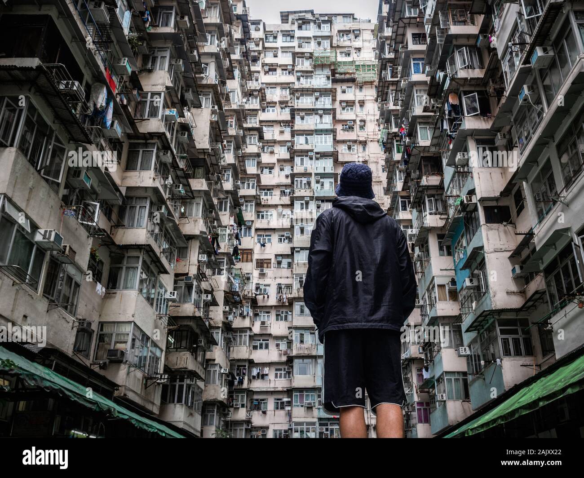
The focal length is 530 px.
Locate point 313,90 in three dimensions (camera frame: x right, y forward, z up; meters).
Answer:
(2.58, 62.91, 17.56)

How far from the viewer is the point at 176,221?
29047 mm

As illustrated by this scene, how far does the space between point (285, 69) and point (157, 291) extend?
47815 mm

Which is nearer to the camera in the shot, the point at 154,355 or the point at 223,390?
the point at 154,355

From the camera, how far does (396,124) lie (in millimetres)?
45000

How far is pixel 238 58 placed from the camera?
56219 millimetres

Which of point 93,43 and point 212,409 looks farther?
point 212,409

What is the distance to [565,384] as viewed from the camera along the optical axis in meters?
11.7

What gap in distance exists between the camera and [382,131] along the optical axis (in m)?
49.7

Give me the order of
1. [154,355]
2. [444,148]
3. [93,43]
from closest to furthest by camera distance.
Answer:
1. [93,43]
2. [154,355]
3. [444,148]

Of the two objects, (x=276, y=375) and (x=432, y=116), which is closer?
(x=432, y=116)

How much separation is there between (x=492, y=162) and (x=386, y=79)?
21103mm

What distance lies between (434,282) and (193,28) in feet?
70.7

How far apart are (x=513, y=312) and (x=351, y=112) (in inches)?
1773

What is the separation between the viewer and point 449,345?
1228 inches

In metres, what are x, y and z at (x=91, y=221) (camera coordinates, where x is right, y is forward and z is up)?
(-7.78, 20.64, 0.67)

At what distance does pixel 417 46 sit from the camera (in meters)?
37.4

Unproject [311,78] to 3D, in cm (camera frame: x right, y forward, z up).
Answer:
(241, 6400, 1932)

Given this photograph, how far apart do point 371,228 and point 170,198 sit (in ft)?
79.8

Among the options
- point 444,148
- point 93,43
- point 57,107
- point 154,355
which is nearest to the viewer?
point 57,107

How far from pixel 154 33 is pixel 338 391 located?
28.1 metres

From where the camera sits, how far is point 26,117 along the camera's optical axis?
1553 centimetres

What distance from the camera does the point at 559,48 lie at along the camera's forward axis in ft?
57.3
